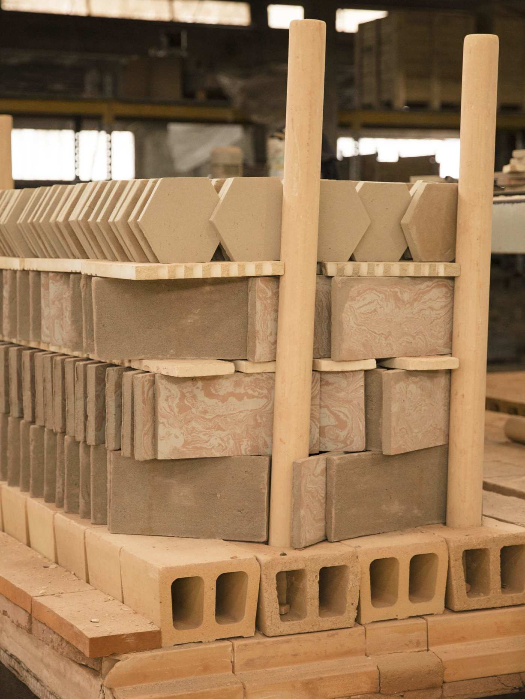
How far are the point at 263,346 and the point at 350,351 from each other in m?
0.36

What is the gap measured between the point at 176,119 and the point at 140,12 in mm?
1924

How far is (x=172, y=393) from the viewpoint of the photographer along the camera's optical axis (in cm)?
381

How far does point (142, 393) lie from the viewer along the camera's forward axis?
3.79 metres

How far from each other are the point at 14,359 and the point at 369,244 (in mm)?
1906

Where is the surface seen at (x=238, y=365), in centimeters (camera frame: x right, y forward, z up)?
(-9, 389, -6)

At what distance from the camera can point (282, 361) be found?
3.82 metres

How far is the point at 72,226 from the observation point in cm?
428

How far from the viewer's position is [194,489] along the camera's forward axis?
395 centimetres

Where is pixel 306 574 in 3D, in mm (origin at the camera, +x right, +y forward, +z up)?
(166, 3719, -841)

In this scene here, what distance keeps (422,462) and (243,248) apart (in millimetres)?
1195

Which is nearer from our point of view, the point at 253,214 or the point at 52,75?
the point at 253,214

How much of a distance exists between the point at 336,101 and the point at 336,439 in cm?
731

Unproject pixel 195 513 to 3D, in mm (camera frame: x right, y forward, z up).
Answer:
(-265, 3951, -649)

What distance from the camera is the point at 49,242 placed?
15.1ft

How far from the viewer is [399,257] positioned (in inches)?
163

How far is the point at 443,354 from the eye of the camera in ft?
13.7

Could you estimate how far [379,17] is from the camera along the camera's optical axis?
1219 cm

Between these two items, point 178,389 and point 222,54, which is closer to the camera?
point 178,389

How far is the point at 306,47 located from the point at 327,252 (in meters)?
0.79

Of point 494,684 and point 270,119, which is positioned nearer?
point 494,684
